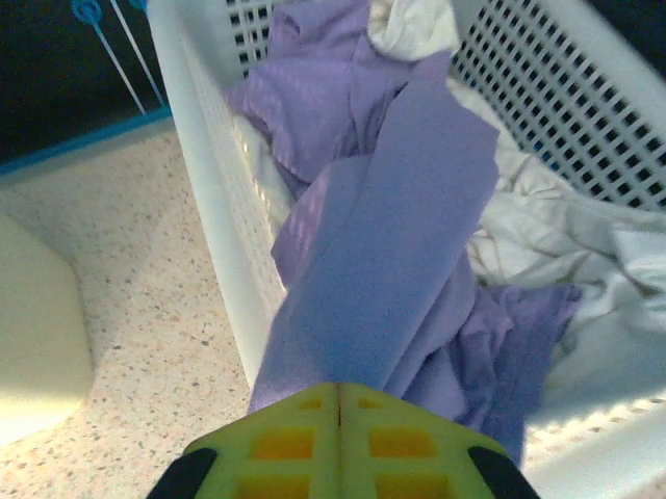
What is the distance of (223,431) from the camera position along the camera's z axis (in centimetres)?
6.9

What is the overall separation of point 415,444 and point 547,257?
0.24 m

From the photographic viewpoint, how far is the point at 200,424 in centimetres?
24.9

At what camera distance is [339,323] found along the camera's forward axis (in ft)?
0.38

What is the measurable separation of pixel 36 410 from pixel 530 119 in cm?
36.7

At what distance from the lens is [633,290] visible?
0.22 m

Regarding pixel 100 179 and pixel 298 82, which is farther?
pixel 100 179

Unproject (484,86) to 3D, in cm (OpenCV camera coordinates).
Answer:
(12.2, -13.6, 33.0)

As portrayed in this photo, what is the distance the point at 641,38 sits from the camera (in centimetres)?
24.3

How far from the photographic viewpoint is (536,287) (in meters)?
0.26

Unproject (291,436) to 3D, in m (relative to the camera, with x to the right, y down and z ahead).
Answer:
(-0.007, 0.032, 0.071)

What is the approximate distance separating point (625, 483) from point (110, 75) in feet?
1.32

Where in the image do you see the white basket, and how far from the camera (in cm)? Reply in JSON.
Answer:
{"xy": [202, 156], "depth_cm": 20.2}

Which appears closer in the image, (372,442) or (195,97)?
(372,442)

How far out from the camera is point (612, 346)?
0.680ft

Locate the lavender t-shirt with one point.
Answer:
(386, 208)

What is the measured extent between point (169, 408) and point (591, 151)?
32.0 centimetres

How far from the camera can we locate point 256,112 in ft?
0.96

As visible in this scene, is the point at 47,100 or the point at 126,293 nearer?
the point at 126,293
